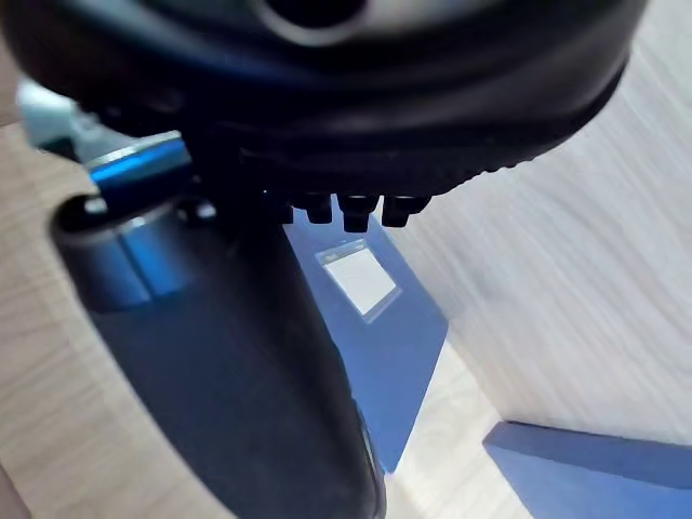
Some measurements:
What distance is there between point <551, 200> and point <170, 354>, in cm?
24.7 centimeters
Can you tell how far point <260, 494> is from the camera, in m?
0.073 meters
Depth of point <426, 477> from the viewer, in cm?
32.1 centimeters
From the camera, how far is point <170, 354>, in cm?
5.5 centimeters
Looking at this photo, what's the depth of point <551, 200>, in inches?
8.9 inches
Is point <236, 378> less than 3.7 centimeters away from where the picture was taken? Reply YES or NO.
NO
